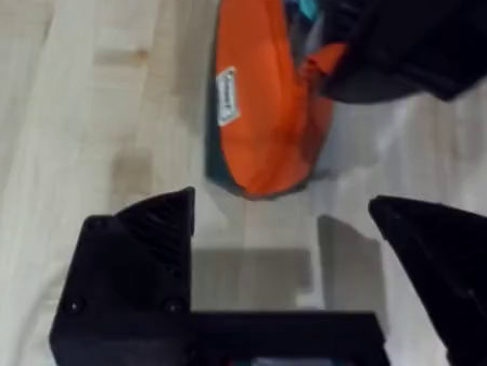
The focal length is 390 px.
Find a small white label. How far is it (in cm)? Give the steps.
Position in the image: (228, 111)
Edges: (226, 70), (229, 123)
Apparent size = sqrt((229 - 226)**2 + (123 - 70)**2) = 53 px
True size ~ 3.7 cm
Depth = focal length * true size / apparent size = 390 * 3.7 / 53 = 27.2 cm
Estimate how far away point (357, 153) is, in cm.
31.0
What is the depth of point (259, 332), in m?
0.103
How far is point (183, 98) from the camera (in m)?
0.322
